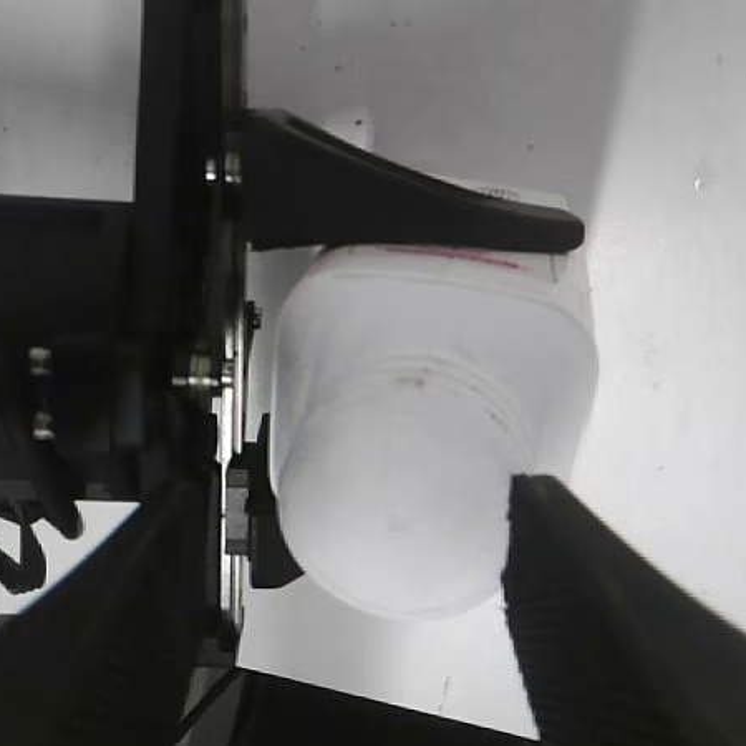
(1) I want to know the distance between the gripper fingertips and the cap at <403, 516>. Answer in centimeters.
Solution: 0.8 centimeters
